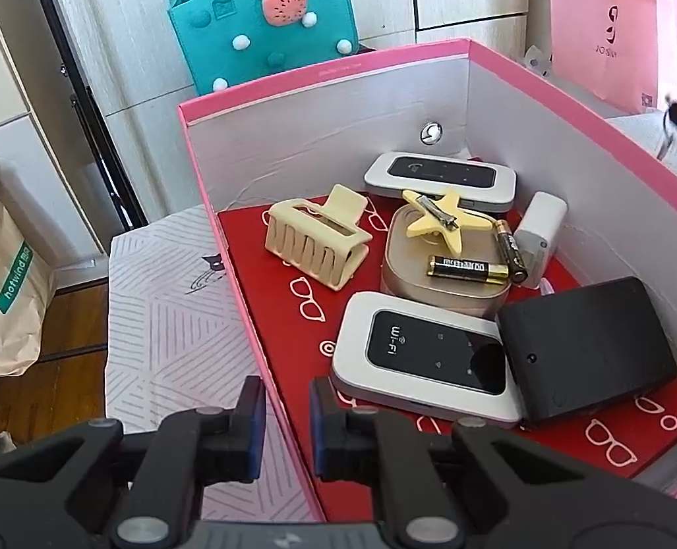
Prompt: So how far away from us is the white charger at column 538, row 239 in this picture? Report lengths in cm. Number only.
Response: 26.2

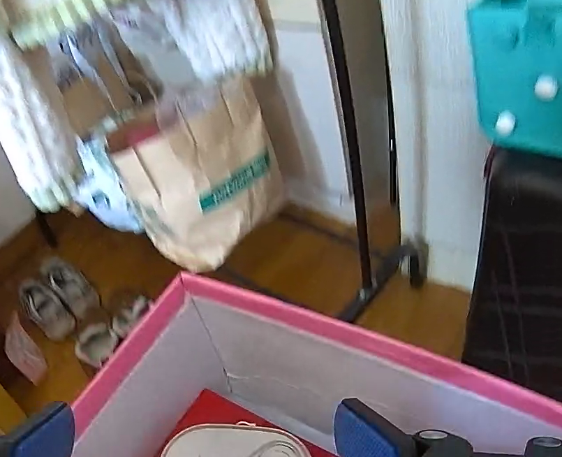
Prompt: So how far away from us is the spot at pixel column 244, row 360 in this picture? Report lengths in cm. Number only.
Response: 25.7

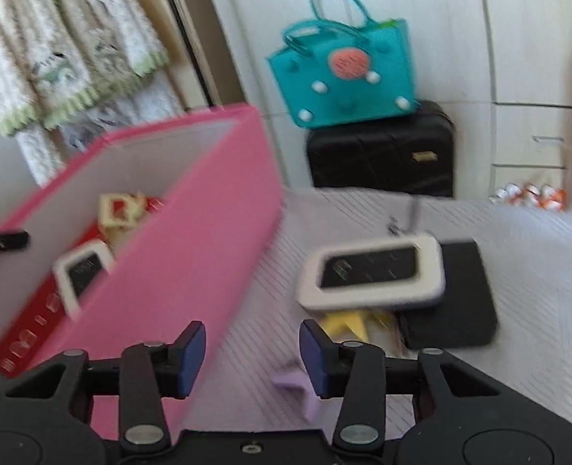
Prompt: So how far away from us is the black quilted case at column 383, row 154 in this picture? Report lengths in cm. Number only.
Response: 78.6

